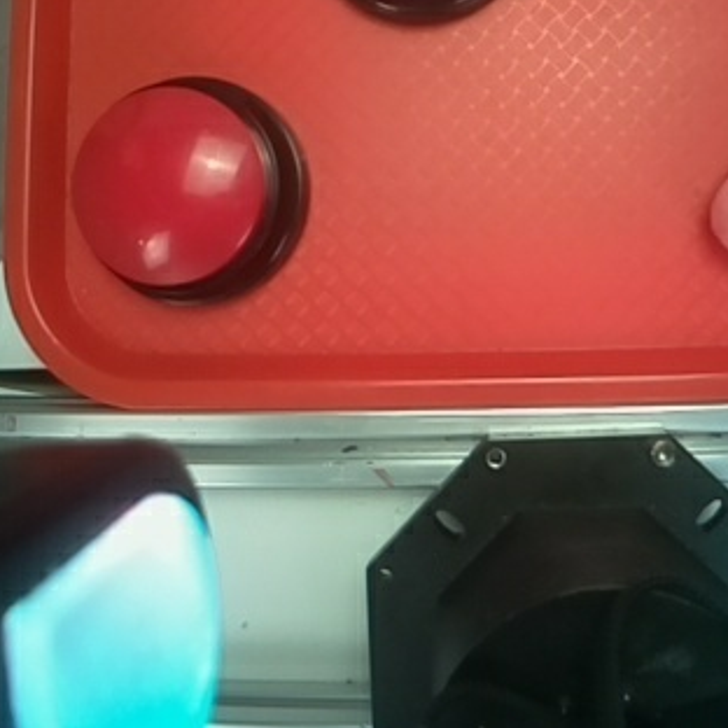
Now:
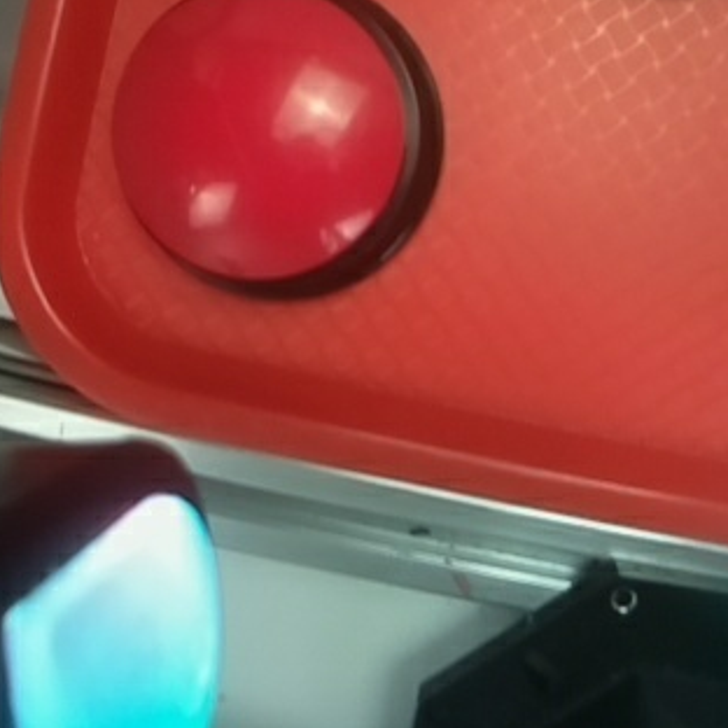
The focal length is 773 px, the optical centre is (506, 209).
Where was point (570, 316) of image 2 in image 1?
[423, 268]
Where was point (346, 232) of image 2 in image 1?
[239, 237]
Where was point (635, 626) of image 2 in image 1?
[510, 476]
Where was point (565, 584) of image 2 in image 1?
[459, 460]
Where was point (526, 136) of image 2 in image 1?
[363, 150]
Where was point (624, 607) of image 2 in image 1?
[497, 464]
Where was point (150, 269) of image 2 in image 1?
[125, 305]
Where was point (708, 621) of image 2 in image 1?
[564, 461]
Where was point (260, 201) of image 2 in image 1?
[178, 230]
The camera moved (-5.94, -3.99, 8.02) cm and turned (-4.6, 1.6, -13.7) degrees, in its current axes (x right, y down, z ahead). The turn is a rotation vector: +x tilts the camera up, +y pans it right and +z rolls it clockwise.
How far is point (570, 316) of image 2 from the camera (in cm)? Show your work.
Same point in image 1: (423, 268)
Lens distortion: small
Without the rotation = (423, 268) rotated by (4.6, -1.6, 13.7) degrees = (397, 183)
Shift in x = 397 - 570 = -173 px
Pixels from centre = 397 - 506 = -109 px
Depth = (focal length × move right - pixels from centre × move ahead) / shift = (773 × (-5.94) - (-109) × 8.02) / (-173) = (-4591.62 - (-874.18)) / (-173) = -3717.44 / (-173) = 21.5 cm
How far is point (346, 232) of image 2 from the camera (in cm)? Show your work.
Same point in image 1: (239, 237)
Lens distortion: small
Without the rotation = (239, 237) rotated by (4.6, -1.6, 13.7) degrees = (222, 108)
Shift in x = 222 - 346 = -124 px
Pixels from centre = 222 - 506 = -284 px
Depth = (focal length × move right - pixels from centre × move ahead) / shift = (773 × (-5.94) - (-284) × 8.02) / (-124) = (-4591.62 - (-2277.68)) / (-124) = -2313.94 / (-124) = 18.7 cm
